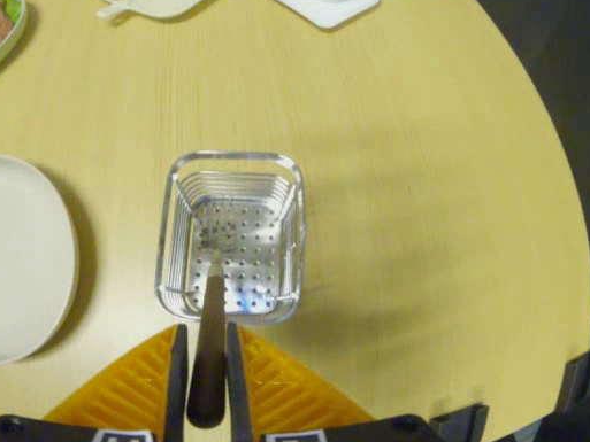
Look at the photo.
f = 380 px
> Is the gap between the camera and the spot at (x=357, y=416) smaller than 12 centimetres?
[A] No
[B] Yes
B
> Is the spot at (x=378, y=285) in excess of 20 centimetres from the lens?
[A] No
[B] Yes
B
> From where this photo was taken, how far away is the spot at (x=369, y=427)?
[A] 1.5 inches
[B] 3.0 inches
B
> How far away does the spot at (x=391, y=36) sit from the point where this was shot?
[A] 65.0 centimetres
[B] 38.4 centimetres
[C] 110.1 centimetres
B
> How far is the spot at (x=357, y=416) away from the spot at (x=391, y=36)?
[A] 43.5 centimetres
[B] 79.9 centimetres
A
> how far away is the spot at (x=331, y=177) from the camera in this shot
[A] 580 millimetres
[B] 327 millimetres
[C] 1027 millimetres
B
